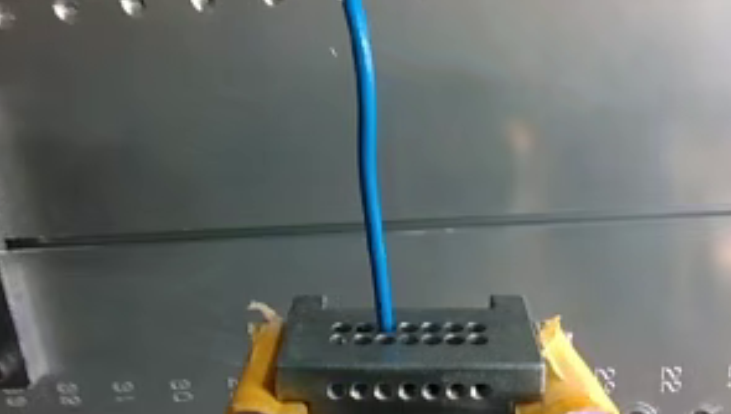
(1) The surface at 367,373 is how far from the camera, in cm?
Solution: Roughly 11.2 cm
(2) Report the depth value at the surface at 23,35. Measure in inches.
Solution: Roughly 8.7 in
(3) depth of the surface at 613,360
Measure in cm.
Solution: Roughly 22.9 cm
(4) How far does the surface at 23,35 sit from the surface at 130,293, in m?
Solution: Roughly 0.083 m
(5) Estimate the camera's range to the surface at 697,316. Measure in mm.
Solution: Roughly 221 mm
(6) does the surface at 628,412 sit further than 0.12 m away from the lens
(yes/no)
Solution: Yes
